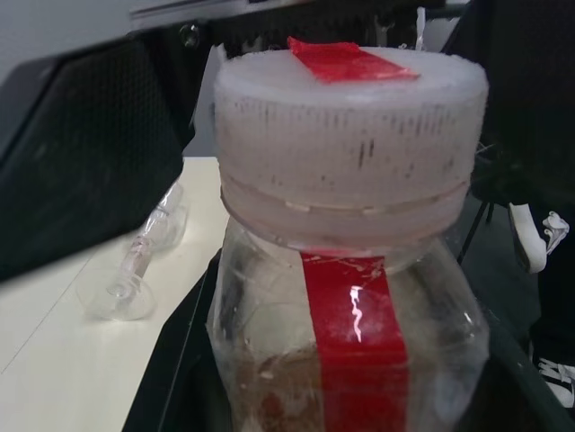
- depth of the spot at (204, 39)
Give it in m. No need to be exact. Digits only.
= 0.09
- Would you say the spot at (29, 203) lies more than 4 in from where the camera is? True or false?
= false
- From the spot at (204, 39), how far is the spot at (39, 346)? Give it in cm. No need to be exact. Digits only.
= 34
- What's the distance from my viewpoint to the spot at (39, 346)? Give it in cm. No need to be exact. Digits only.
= 31
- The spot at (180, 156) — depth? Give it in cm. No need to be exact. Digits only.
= 7
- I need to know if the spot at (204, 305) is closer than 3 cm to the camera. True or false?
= false
